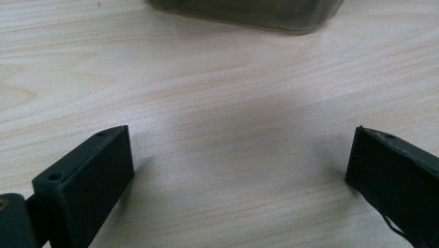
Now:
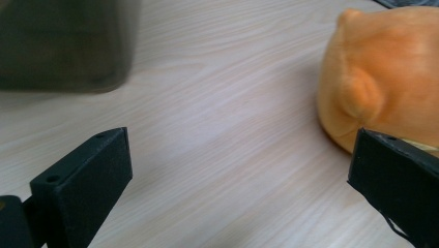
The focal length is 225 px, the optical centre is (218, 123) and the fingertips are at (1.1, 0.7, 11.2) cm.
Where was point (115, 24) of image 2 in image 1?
out of view
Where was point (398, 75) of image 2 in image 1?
out of view
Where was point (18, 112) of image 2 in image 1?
[195, 41]
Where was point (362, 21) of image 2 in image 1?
out of view
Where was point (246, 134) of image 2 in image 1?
out of view
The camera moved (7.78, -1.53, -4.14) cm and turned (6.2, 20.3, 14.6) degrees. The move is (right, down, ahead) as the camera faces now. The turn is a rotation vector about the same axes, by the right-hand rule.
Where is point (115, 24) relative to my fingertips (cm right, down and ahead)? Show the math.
Same point in image 1: out of view, so can't triangulate
Depth ≈ 15.3 cm
Right of the camera = (x − centre x) × depth / focal length = (115 − 218) × 15.3 / 225 = -7.0 cm
Down from the camera = (y − centre y) × depth / focal length = (24 − 123) × 15.3 / 225 = -6.7 cm
Offset = (right, down, depth) − fingertips = (-7.0, -6.7, 15.3) − (1.1, 0.7, 11.2) = (-8.1, -7.4, 4.1) cm
Between the fingers? no
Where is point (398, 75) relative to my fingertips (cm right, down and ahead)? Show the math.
Same point in image 1: out of view, so can't triangulate
Depth ≈ 15.4 cm
Right of the camera ≈ 12.5 cm
Down from the camera ≈ -3.3 cm
Offset = (right, down, depth) − fingertips = (12.5, -3.3, 15.4) − (1.1, 0.7, 11.2) = (11.4, -4.0, 4.2) cm
Between the fingers? no
